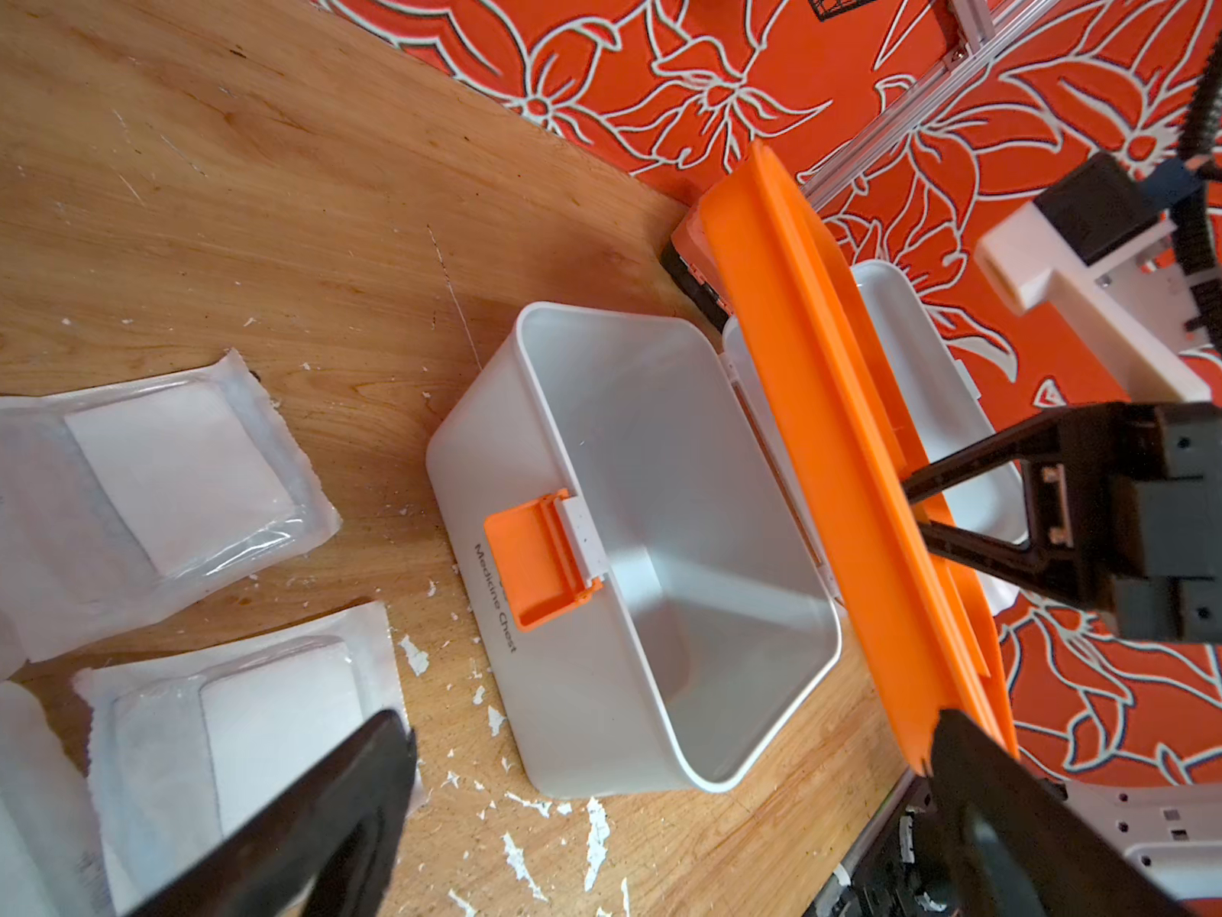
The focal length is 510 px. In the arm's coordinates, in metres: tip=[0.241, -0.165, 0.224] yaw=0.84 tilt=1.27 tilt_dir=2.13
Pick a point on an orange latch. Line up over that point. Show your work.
Orange latch: pixel (540, 536)
Spot straight below the gripper: (341, 823)
Offset right in the picture ≈ 0.014 m
Offset up in the picture ≈ 0.085 m
Picture right, in the arm's axes = (cos(yaw), sin(yaw)) = (cos(0.84), sin(0.84)) = (0.667, 0.745)
Picture up, in the arm's axes = (-sin(yaw), cos(yaw)) = (-0.745, 0.667)
Move = offset right * picture right + offset up * picture up = 0.014 * (0.667, 0.745) + 0.085 * (-0.745, 0.667) = (-0.054, 0.067) m
Goal = tip + move = (0.241, -0.165) + (-0.054, 0.067) = (0.187, -0.098) m
Distance to move = sqrt((-0.054)^2 + 0.067^2) = 0.086 m
Lined up before moving (within 0.02 m)? 0.086 >= 0.02, so no
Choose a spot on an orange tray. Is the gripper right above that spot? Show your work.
Orange tray: pixel (912, 597)
Spot straight below the gripper: (341, 823)
Offset right in the picture ≈ 0.099 m
Offset up in the picture ≈ 0.051 m
Picture right, in the arm's axes = (cos(yaw), sin(yaw)) = (cos(0.84), sin(0.84)) = (0.667, 0.745)
Picture up, in the arm's axes = (-sin(yaw), cos(yaw)) = (-0.745, 0.667)
Move = offset right * picture right + offset up * picture up = 0.099 * (0.667, 0.745) + 0.051 * (-0.745, 0.667) = (0.028, 0.108) m
Goal = tip + move = (0.241, -0.165) + (0.028, 0.108) = (0.269, -0.057) m
Distance to move = sqrt(0.028^2 + 0.108^2) = 0.112 m
Lined up (within 0.02 m)? 0.112 >= 0.02, so no
